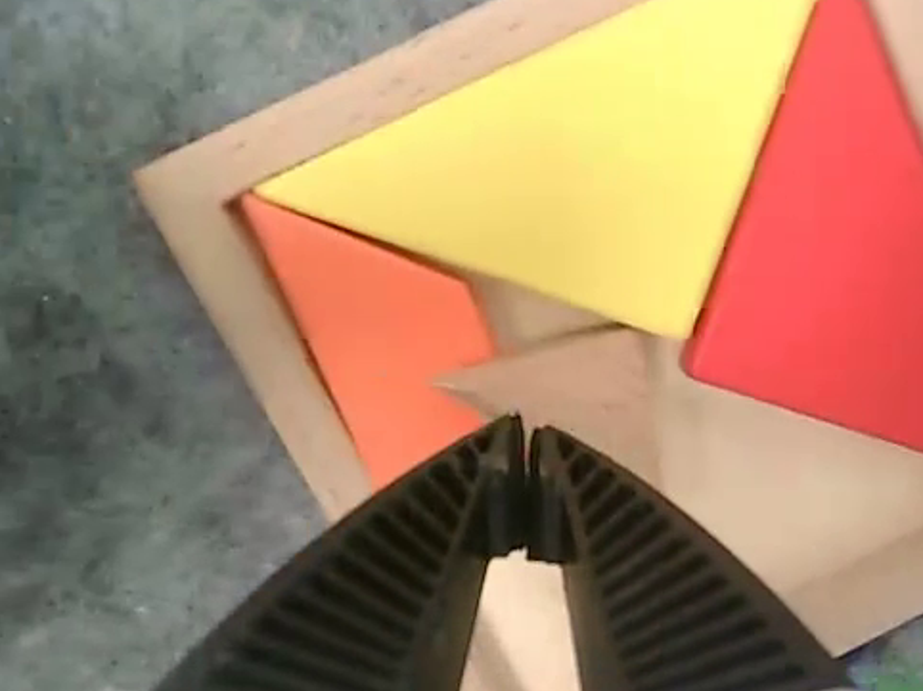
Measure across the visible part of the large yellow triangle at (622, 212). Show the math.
Actual size ~ 4.9 cm
Edges: (545, 51), (682, 336)
Apparent size = sqrt((682 - 545)**2 + (336 - 51)**2) = 316 px
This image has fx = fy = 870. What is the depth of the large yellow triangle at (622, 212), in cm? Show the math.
Depth = focal length * actual size / apparent size = 870 * 4.9 / 316 = 13.5 cm
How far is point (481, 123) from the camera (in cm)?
13.1
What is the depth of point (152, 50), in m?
0.134
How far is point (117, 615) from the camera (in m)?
0.144
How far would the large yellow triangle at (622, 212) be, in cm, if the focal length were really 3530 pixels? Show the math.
Depth = focal length * actual size / apparent size = 3530 * 4.9 / 316 = 54.7 cm
